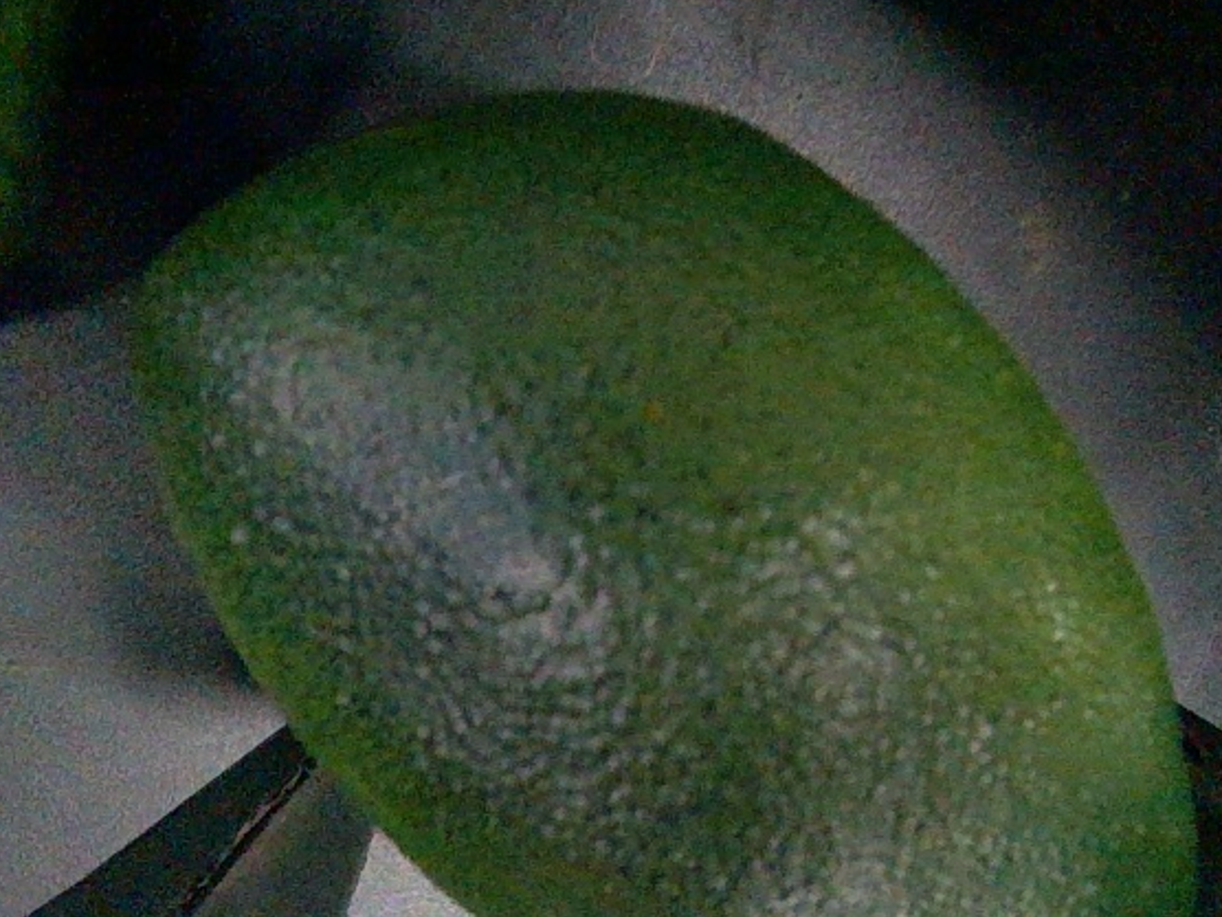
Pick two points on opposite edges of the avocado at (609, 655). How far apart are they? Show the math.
True size: about 5.6 cm
Opposite edges: (377, 823), (1016, 363)
Size in pixels = sqrt((1016 - 377)^2 + (823 - 363)^2) = 787 px
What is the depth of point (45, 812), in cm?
9.7
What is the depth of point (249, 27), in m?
0.076
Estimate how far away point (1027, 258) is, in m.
0.093
